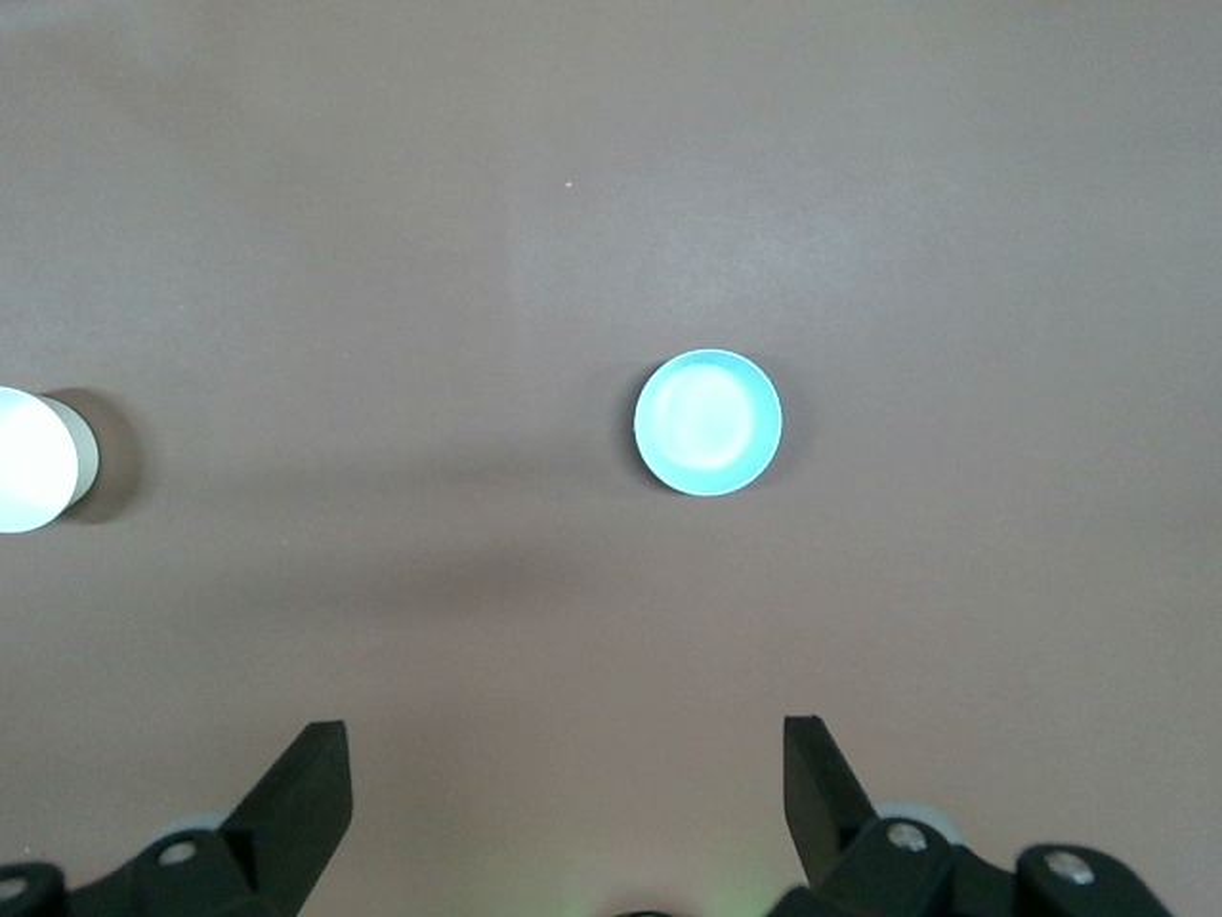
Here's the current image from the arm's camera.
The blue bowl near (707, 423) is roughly 12.3 cm across.
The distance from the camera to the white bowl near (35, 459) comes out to 61.6 cm.
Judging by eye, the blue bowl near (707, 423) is 62.7 cm from the camera.
